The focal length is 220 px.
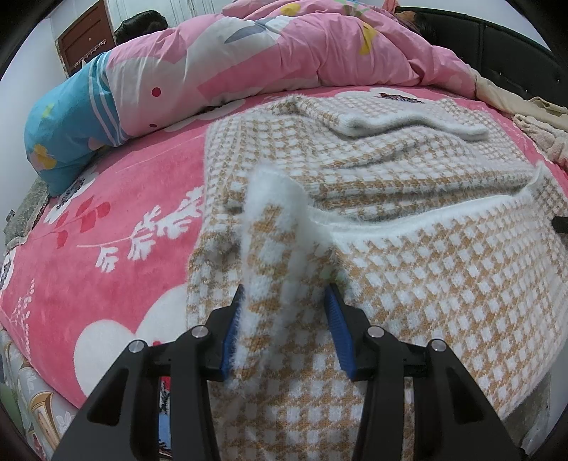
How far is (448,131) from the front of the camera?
171mm

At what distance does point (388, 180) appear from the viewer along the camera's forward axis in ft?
0.44

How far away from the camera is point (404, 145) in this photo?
15.3 centimetres

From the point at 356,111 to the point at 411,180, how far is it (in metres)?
0.11

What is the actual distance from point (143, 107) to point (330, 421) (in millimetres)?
528

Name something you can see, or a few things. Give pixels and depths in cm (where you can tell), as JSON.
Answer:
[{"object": "dark headboard", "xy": [515, 46]}, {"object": "pink flowered sheet", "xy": [124, 213], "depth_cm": 22.0}, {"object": "fuzzy orange-and-white checked sweater", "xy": [391, 160], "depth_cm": 15.5}, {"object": "pink quilt", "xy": [284, 53], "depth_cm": 30.6}, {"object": "blue pillow", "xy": [71, 117]}]

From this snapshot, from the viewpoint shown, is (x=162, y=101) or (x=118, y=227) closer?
(x=118, y=227)

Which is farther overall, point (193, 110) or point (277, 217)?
point (193, 110)

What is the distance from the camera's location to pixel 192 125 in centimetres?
37.4

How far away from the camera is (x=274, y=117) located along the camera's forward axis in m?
0.19

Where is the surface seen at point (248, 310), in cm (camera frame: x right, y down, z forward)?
(-1.4, 2.8, 8.2)

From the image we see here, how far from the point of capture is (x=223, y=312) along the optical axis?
87 millimetres

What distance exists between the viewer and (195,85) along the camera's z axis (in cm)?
31.7

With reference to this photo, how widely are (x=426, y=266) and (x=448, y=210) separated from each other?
0.04 metres

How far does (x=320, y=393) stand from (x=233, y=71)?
47.1 cm

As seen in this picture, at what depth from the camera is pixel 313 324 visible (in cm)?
10.2

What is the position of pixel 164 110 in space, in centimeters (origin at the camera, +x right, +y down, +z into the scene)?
(-24.7, -26.6, 34.2)

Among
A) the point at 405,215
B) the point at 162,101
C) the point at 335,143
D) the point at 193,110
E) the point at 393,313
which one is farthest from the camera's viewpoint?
the point at 193,110
